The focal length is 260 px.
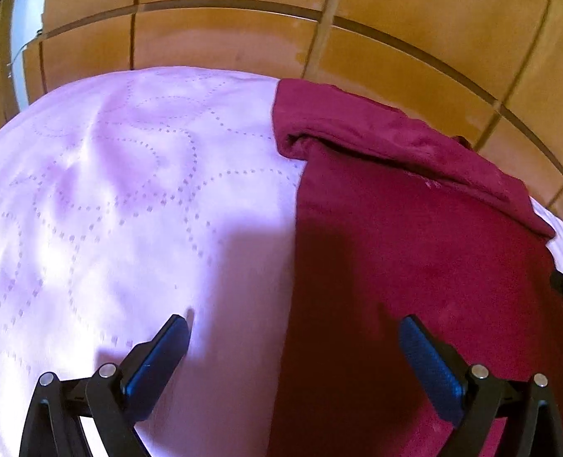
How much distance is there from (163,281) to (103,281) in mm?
37

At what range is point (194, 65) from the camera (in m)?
0.405

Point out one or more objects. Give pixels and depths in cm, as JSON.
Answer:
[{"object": "pink bedspread", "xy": [106, 201], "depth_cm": 15.2}]

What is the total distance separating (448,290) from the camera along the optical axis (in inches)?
6.35

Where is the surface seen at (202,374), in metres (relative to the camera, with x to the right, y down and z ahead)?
(-0.037, 0.067, 0.100)

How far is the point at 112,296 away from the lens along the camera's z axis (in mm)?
112

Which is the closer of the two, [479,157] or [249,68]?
[479,157]

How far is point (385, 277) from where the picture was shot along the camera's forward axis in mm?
158

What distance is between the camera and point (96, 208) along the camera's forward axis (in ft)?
0.480

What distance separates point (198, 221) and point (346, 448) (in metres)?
0.156

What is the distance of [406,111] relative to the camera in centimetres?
41.3

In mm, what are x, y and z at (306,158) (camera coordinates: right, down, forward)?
(22, -65, 228)

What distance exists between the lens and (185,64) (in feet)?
1.325

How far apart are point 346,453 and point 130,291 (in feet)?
0.450

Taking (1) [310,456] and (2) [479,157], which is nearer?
(1) [310,456]

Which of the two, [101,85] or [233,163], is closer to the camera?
[233,163]

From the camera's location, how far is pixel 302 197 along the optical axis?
18.9 centimetres

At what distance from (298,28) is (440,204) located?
365mm
